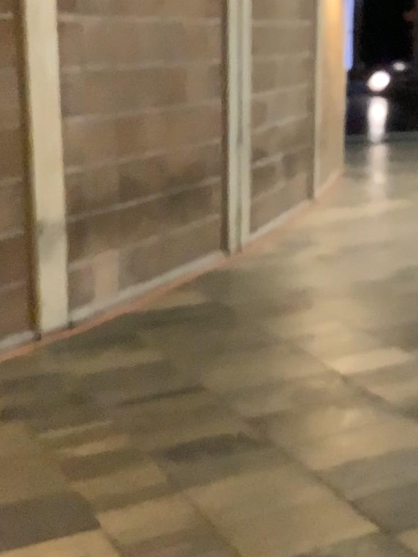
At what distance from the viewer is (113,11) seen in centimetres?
480

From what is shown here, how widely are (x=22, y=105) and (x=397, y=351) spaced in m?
2.12

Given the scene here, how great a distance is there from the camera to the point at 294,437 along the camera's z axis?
3.57 metres

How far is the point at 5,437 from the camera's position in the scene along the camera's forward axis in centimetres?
360

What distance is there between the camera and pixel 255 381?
4.13 m

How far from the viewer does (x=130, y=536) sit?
9.53 feet

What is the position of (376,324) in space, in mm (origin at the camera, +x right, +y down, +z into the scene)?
(868, 244, 4816)

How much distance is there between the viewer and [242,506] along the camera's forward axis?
10.1ft

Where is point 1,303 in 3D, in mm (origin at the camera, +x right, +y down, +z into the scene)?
(-970, 116, 4455)

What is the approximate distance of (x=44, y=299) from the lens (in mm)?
4695

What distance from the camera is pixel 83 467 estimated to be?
11.0 ft

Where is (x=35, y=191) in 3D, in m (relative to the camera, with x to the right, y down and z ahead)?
(-0.83, -0.42, 4.54)

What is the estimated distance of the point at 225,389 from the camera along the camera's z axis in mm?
4034
